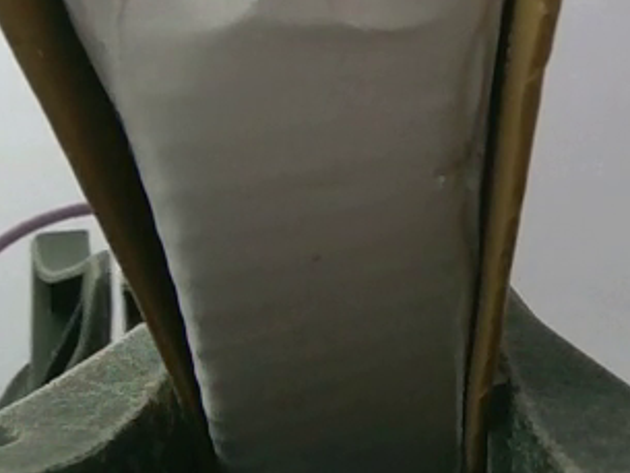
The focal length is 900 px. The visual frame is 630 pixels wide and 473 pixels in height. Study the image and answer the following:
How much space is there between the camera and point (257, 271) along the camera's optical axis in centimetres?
7.8

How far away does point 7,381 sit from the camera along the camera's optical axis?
77.8cm

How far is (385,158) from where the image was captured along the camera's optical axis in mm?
72

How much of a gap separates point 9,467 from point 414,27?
1.65 inches

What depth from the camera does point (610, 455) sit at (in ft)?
0.213

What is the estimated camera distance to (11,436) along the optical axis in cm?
7.6

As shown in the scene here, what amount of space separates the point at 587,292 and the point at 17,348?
1.549ft

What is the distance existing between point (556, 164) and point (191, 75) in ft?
2.248

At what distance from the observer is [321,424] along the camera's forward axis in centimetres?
9.2

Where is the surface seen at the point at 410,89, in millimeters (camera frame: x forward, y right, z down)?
(68, 7, -11)

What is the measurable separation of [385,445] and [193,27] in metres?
0.052

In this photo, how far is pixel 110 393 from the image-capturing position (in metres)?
0.089

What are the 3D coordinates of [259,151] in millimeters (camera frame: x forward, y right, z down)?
(70, -4, -7)

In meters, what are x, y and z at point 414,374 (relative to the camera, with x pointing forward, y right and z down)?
(0.090, 0.010, 0.013)

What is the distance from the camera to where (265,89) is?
6.6 cm

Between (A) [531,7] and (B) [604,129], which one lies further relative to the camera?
(B) [604,129]

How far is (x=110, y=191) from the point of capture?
0.075m

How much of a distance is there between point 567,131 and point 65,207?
16.42 inches

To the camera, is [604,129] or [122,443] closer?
[122,443]

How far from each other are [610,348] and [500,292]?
688mm
